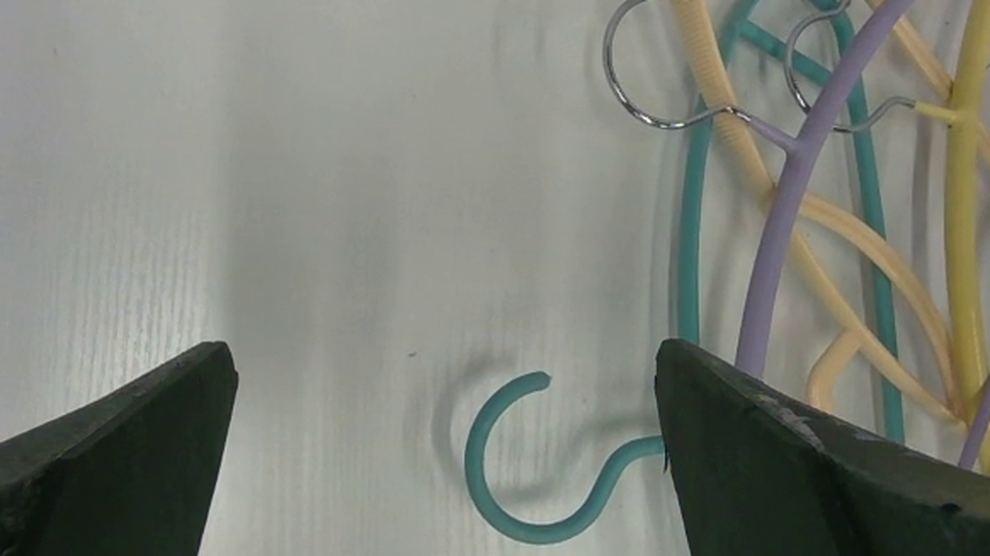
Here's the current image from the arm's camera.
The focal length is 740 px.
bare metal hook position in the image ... (608, 50)
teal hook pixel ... (478, 454)
